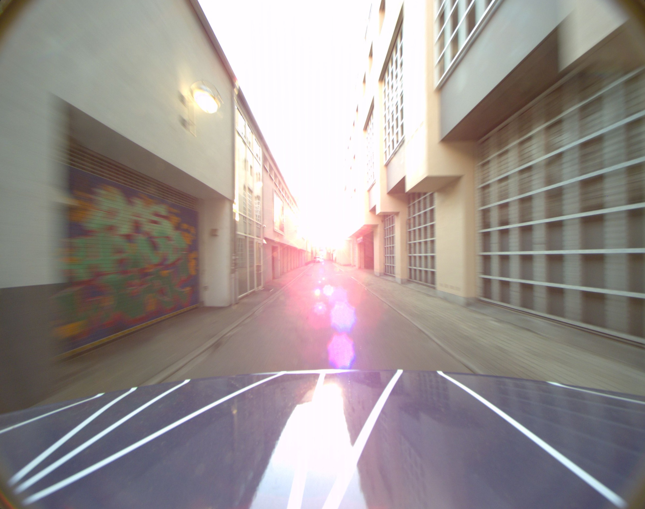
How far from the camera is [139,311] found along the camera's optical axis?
15.5 ft

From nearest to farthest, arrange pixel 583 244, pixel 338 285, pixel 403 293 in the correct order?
pixel 583 244 → pixel 403 293 → pixel 338 285

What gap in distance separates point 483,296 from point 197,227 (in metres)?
8.43

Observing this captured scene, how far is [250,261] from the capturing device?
948 centimetres

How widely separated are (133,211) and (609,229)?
829cm

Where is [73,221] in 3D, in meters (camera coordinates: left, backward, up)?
(3.80, -3.44, 0.54)

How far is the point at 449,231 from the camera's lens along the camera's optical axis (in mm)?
6895

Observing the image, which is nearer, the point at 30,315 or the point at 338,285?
the point at 30,315

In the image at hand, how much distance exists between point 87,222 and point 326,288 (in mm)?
9204

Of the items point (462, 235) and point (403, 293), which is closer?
point (462, 235)

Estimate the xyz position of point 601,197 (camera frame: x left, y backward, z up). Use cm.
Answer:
(-424, -346, 92)

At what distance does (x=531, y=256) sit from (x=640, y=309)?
6.04 ft

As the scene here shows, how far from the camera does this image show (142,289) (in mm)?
4846

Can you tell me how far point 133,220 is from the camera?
464 cm

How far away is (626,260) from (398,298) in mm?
5670

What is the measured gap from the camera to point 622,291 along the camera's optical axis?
3.20 metres

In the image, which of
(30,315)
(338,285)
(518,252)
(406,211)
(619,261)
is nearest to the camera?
(30,315)

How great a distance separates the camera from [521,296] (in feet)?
16.1

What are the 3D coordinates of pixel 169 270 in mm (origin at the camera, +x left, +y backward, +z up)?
(3874, -5676, -328)

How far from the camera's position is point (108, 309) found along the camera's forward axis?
408cm

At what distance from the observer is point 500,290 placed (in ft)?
18.1

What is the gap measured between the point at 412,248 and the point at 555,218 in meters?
6.51
